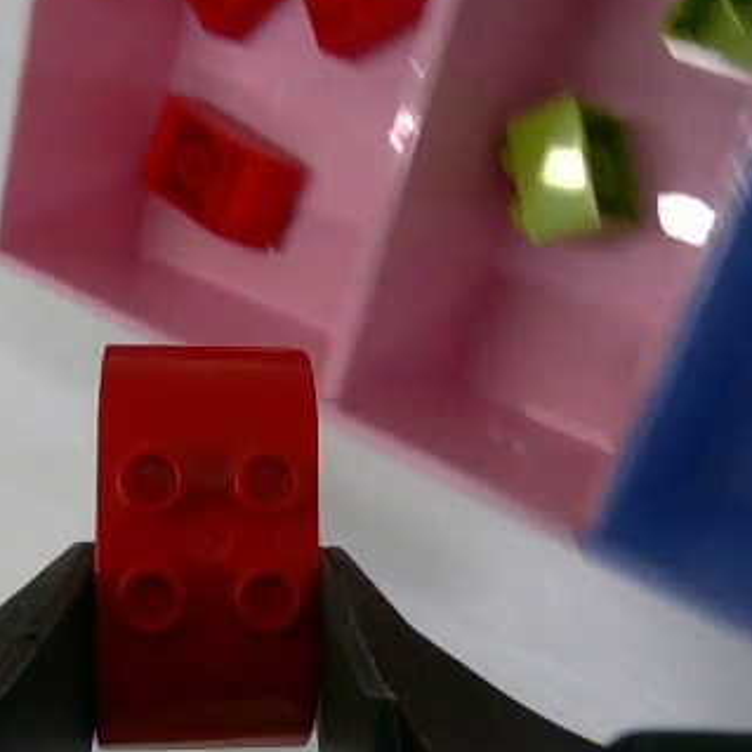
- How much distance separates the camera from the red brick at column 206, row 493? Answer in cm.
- From the viewpoint of this photo, the red brick at column 206, row 493 is 13.2 centimetres away.
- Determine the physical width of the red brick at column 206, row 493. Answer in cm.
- The true width of the red brick at column 206, row 493 is 3.2 centimetres.
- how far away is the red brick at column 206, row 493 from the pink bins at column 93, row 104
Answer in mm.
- The actual distance between the pink bins at column 93, row 104 and the red brick at column 206, row 493 is close to 239 millimetres.
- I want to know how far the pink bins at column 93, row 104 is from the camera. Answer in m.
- Along the camera's viewing axis, the pink bins at column 93, row 104 is 0.328 metres out.
